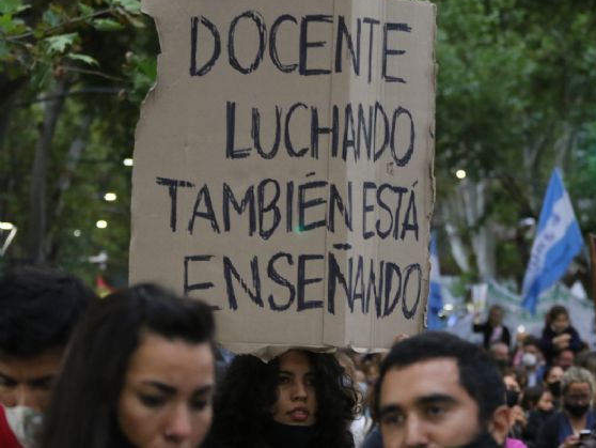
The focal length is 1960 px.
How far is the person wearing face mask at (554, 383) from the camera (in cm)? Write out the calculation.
Opposite edges: (560, 366), (554, 405)
Real size: about 31.4 cm
Apparent size = sqrt((560 - 554)^2 + (405 - 366)^2) = 39 px
Distance from the camera = focal length * real size / apparent size = 1960 * 31.4 / 39 = 1578.1 cm
